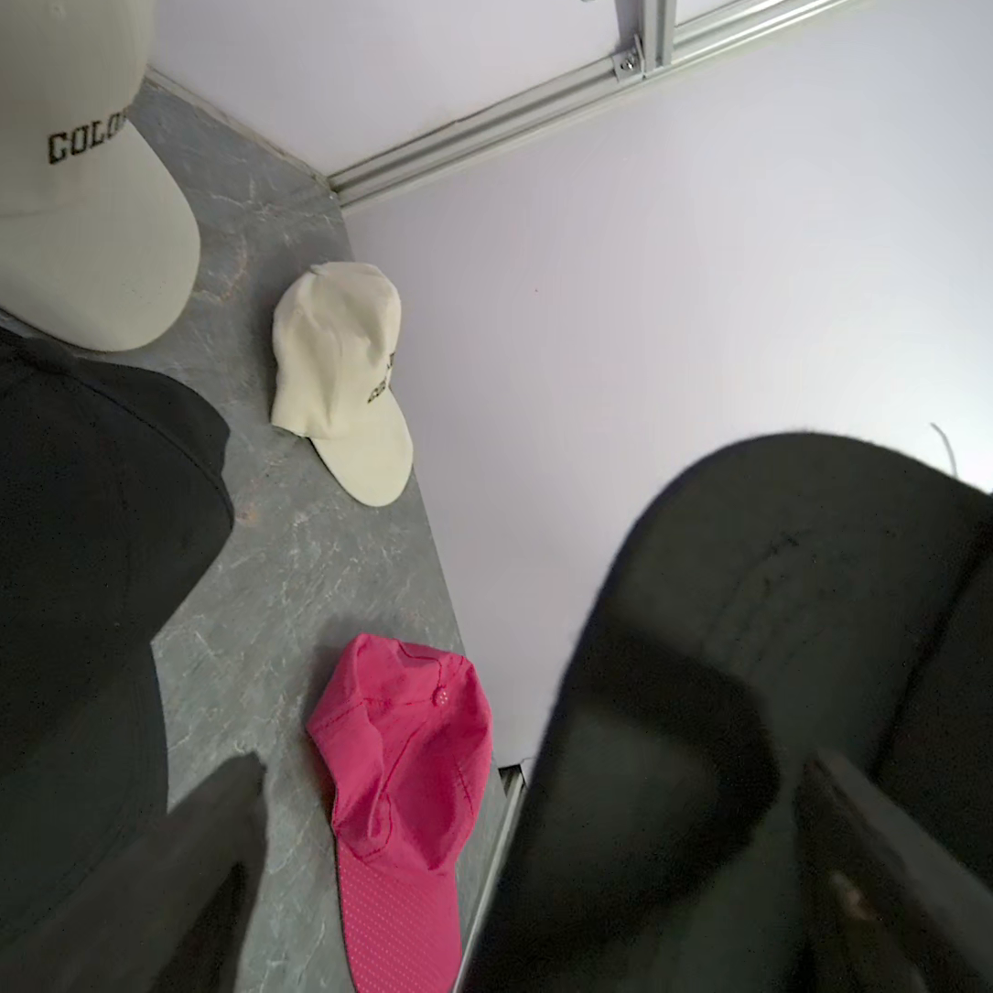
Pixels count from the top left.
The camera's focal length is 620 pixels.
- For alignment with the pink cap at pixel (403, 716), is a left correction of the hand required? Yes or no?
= yes
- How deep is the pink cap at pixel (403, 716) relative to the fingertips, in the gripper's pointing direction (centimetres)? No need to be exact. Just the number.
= 28
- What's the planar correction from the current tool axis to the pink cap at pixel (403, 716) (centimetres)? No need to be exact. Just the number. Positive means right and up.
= [-9, -32]
